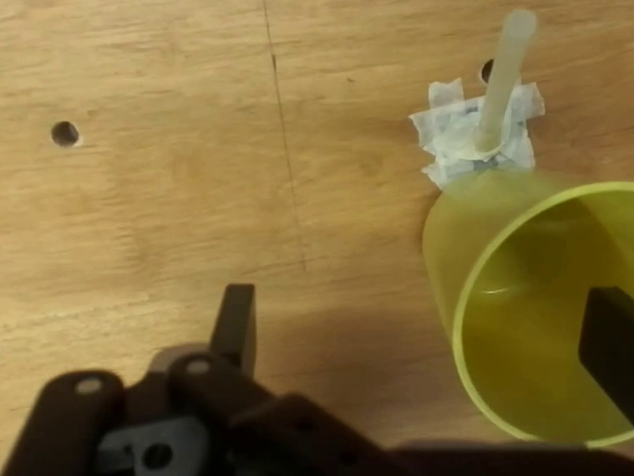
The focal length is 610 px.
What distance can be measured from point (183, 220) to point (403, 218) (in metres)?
0.084

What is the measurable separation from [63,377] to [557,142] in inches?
7.56

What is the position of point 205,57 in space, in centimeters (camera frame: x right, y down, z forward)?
(-3.9, -6.3, 21.4)

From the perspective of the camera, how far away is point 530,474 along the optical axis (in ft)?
0.299

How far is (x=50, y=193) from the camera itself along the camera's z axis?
8.86 inches

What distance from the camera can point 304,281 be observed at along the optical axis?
0.241 meters

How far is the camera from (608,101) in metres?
0.228

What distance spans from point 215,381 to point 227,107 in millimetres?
132

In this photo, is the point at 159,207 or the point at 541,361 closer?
the point at 541,361

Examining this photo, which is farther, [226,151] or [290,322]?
[290,322]

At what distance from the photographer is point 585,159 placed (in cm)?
23.4

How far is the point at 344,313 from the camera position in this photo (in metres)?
0.246

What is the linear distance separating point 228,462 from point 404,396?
16.9 cm

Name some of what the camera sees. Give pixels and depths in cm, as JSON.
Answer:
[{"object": "pale stick", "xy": [505, 81], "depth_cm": 16.1}]

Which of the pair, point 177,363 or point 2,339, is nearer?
point 177,363

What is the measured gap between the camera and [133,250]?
233 mm

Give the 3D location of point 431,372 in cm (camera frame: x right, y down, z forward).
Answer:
(4.8, 5.6, 25.7)

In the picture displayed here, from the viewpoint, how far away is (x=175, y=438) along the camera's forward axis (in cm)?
11.3
